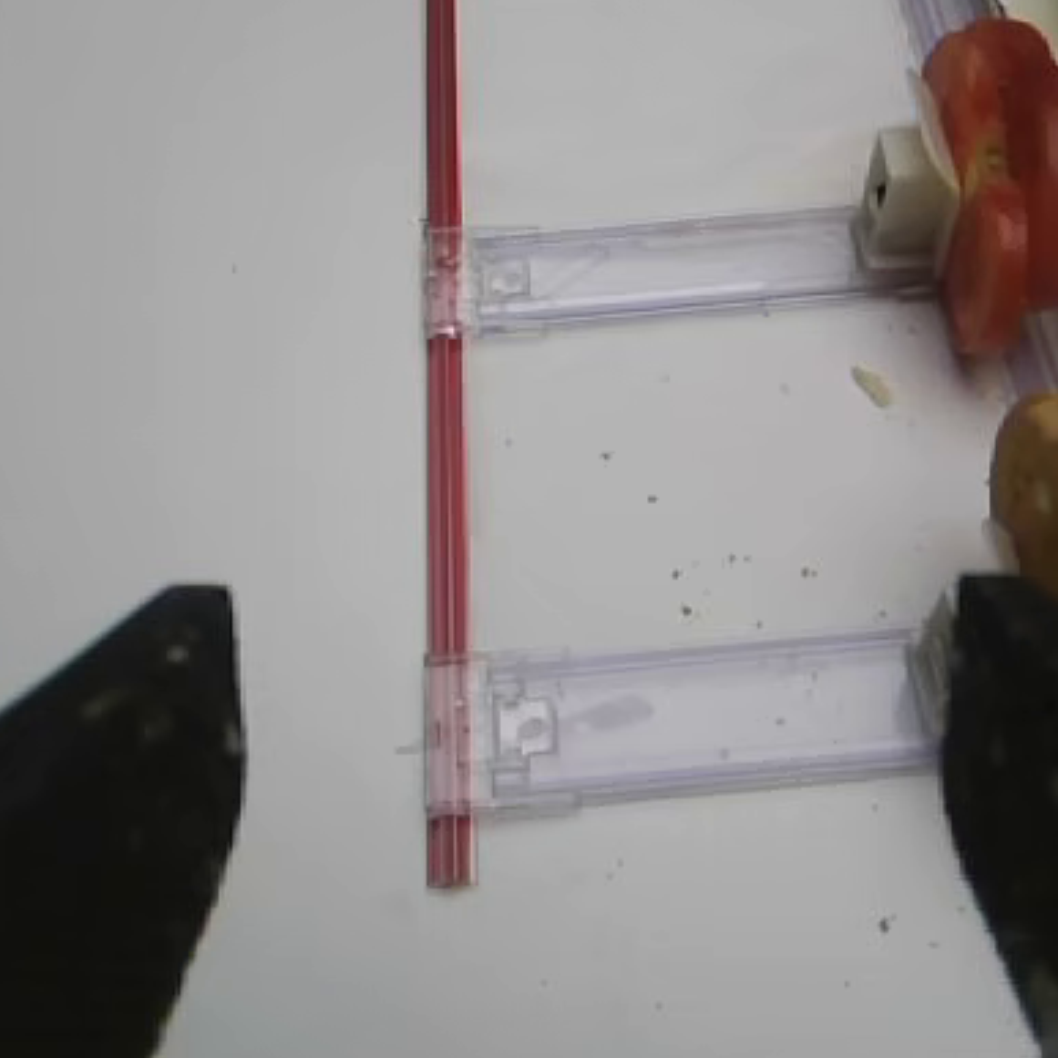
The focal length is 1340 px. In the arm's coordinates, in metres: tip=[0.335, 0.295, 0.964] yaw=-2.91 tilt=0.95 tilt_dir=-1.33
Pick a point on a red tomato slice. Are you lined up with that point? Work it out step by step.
Red tomato slice: pixel (985, 250)
Spot straight below the gripper: (600, 1009)
Gap right in the image: about 0.103 m
Gap up in the image: about 0.169 m
Image right, in the arm's axes = (cos(yaw), sin(yaw)) = (cos(-2.91), sin(-2.91)) = (-0.973, -0.230)
Image up, in the arm's axes = (-sin(yaw), cos(yaw)) = (0.230, -0.973)
Move = gap right * image right + gap up * image up = 0.103 * (-0.973, -0.230) + 0.169 * (0.230, -0.973) = (-0.061, -0.188) m
Target = tip + move = (0.335, 0.295) + (-0.061, -0.188) = (0.274, 0.107) m
Distance to move = sqrt((-0.061)^2 + (-0.188)^2) = 0.198 m
Lined up (within 0.02 m)? 0.198 >= 0.02, so no
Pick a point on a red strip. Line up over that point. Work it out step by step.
Red strip: pixel (446, 411)
Spot straight below the gripper: (600, 1009)
Gap right in the image: about -0.041 m
Gap up in the image: about 0.157 m
Image right, in the arm's axes = (cos(yaw), sin(yaw)) = (cos(-2.91), sin(-2.91)) = (-0.973, -0.230)
Image up, in the arm's axes = (-sin(yaw), cos(yaw)) = (0.230, -0.973)
Move = gap right * image right + gap up * image up = -0.041 * (-0.973, -0.230) + 0.157 * (0.230, -0.973) = (0.076, -0.143) m
Target = tip + move = (0.335, 0.295) + (0.076, -0.143) = (0.411, 0.152) m
Distance to move = sqrt(0.076^2 + (-0.143)^2) = 0.162 m
Lined up already (within 0.02 m)? 0.162 >= 0.02, so no
